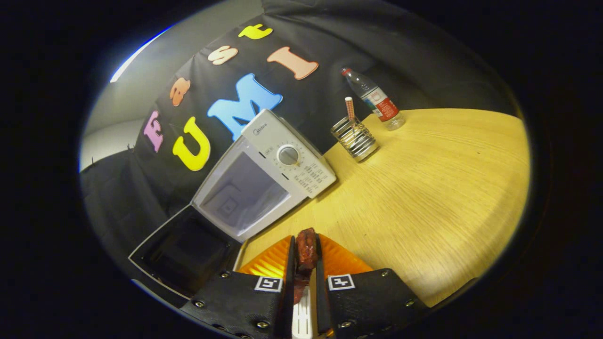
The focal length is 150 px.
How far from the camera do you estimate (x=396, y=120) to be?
0.31m

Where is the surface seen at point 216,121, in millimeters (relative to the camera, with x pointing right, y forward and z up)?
(-491, 696, 339)

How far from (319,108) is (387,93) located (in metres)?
0.36

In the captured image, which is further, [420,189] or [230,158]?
[230,158]

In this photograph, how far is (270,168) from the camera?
12.85 inches

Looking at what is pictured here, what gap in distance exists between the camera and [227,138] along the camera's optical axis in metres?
0.72

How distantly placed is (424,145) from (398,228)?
17.5 cm

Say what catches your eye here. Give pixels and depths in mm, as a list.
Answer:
- wooden desk (424, 188): 153 mm

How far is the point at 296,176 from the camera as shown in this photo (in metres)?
0.33

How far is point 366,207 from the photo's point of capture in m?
0.22

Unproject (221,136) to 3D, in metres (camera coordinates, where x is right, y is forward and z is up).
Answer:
(-0.460, 0.723, 0.241)

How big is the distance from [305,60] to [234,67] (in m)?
0.41

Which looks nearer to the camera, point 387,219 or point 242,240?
point 387,219

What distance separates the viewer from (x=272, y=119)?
28.0cm

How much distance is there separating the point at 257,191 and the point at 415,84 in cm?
77.8

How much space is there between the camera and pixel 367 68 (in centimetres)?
54.3

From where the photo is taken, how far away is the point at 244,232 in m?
0.42
